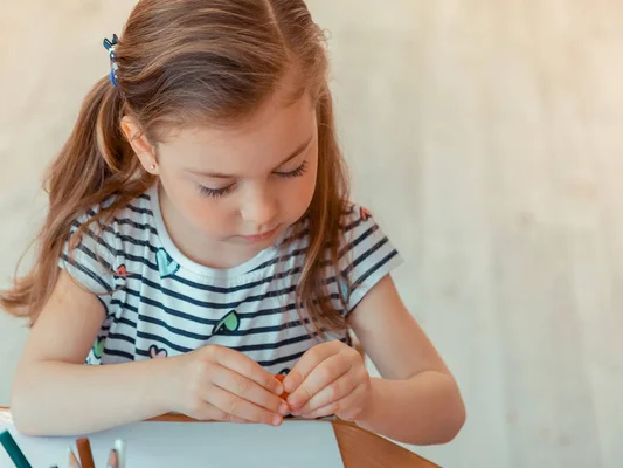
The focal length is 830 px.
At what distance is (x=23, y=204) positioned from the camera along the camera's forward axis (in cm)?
199

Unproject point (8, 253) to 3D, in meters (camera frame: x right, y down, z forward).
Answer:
(-0.68, 0.04, 1.87)

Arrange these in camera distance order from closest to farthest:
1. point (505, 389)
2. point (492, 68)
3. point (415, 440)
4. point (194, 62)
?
1. point (194, 62)
2. point (415, 440)
3. point (505, 389)
4. point (492, 68)

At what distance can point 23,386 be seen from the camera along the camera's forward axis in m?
0.82

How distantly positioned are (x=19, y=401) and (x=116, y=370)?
94mm

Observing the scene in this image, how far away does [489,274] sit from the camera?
1911 mm

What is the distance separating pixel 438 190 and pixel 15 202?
103 centimetres

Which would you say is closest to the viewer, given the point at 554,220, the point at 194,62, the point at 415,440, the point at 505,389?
the point at 194,62

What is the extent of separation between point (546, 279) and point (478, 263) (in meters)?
0.16

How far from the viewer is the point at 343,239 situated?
3.13 feet

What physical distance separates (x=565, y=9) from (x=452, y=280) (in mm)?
1338

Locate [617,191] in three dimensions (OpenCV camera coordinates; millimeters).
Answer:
(783, -109, 2126)

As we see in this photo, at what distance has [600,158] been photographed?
7.24 ft

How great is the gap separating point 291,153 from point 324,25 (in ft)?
6.40

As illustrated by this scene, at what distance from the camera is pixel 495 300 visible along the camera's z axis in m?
1.86

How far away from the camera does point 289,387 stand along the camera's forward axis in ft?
2.33

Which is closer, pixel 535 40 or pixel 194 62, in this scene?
pixel 194 62

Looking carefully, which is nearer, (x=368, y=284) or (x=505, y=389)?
(x=368, y=284)

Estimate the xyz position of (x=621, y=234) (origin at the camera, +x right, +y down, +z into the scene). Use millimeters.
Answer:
(753, 1, 2023)

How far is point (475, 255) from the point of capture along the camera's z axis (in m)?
1.95

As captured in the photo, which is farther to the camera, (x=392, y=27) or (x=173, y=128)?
(x=392, y=27)

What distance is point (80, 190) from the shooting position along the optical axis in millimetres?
927

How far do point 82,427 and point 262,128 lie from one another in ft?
1.02
